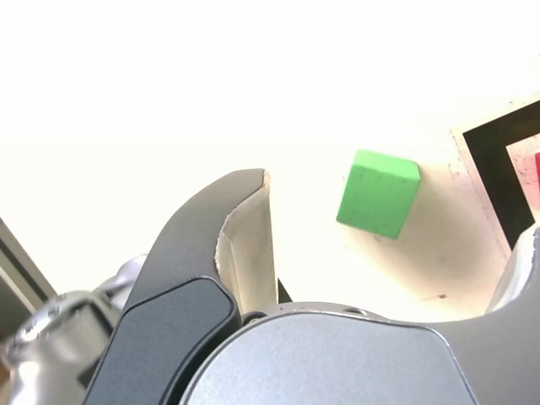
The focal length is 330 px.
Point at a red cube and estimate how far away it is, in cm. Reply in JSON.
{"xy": [537, 179], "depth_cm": 19.9}
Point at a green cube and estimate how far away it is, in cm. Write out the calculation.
Position in the image: (378, 193)
Endpoints: (344, 181), (412, 203)
Apparent size = √((412 - 344)² + (203 - 181)²) = 71 px
Actual size ≈ 4.0 cm
Depth = focal length × actual size / apparent size = 330 × 4.0 / 71 = 18.6 cm
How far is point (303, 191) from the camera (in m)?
0.252
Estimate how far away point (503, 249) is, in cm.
22.1
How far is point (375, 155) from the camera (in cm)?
21.6
